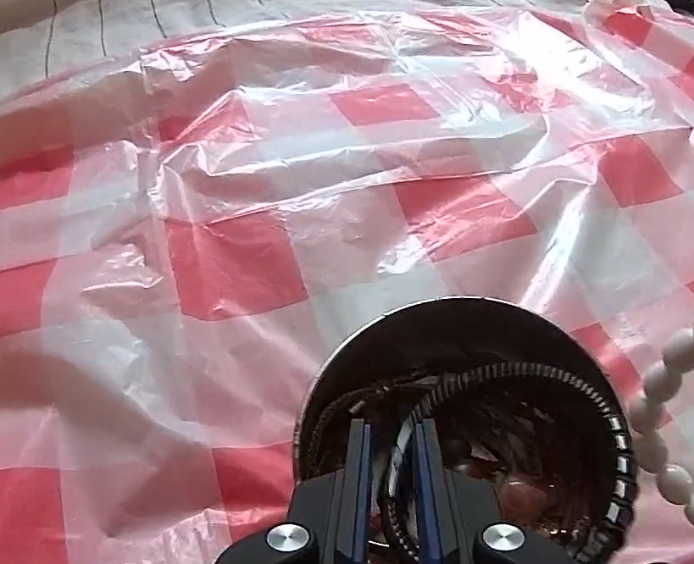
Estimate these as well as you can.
Give the pixel coordinates of the checked plastic sheet.
x=48, y=295
What's the distance to the surface at x=620, y=459 from the camera position?
12 centimeters
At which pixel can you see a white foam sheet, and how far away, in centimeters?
no white foam sheet visible
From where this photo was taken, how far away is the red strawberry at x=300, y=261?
not visible
How far would I have to move to get from the surface at x=46, y=246 to the surface at x=617, y=330 in a straight line?
26 centimeters
